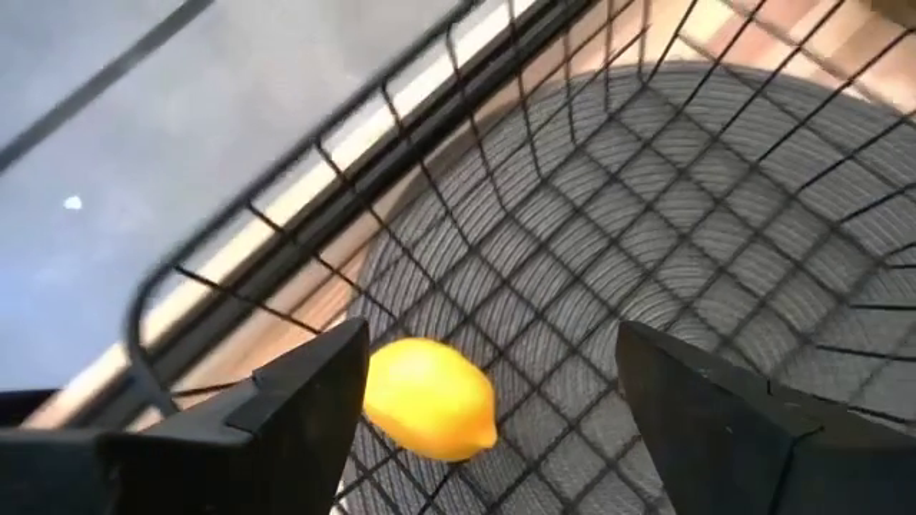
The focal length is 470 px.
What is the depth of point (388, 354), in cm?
21.1
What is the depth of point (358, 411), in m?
0.10
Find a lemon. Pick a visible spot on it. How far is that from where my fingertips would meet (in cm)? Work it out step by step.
Where the fingertips would meet: pixel (504, 342), depth ≈ 11.0 cm
Lemon: pixel (427, 401), depth ≈ 20.2 cm
Ahead = object depth − fingertip depth = 20.2 − 11.0 = 9.2 cm
Right of the fingertips ≈ -2.5 cm
Down from the fingertips ≈ 4.2 cm
Straight-line distance = √(ahead² + right² + down²) = √(9.2² + (-2.5)² + 4.2²) = 10.4 cm
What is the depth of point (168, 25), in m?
1.37
